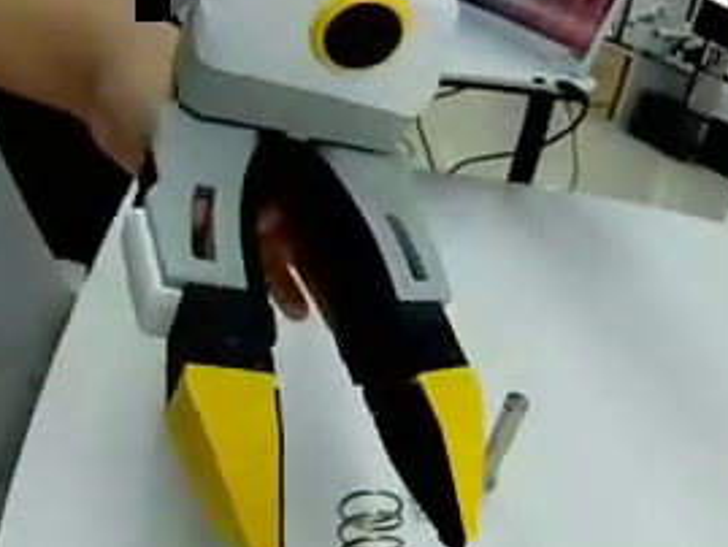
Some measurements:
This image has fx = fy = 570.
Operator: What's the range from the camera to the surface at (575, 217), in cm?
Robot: 60.9
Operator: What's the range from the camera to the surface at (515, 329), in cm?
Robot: 39.8
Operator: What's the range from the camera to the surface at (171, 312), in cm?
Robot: 13.3
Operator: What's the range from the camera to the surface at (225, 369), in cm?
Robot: 12.3
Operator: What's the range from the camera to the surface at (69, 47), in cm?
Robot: 21.5
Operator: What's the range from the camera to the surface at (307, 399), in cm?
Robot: 30.4
